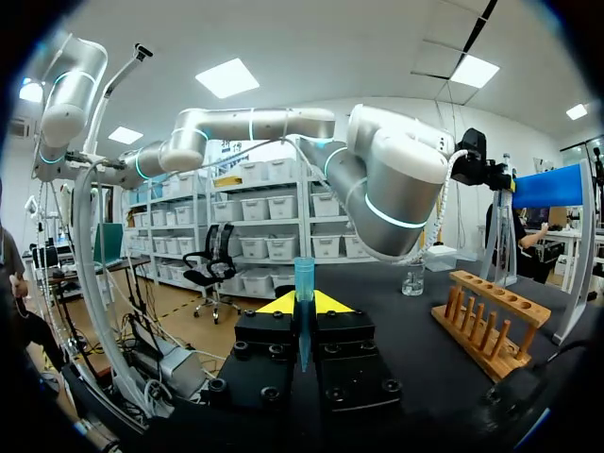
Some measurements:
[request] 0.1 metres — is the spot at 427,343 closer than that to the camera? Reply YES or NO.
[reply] NO.
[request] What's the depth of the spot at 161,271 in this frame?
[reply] Roughly 2.50 metres.
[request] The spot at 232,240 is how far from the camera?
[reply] Roughly 2.13 metres.
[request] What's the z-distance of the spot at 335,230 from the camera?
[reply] Roughly 2.32 metres.
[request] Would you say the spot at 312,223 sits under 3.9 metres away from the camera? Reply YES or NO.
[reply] YES.
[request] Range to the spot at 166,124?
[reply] Roughly 2.47 metres.
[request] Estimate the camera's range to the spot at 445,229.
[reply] Roughly 2.15 metres.
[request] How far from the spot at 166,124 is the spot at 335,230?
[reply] Roughly 3.23 metres.
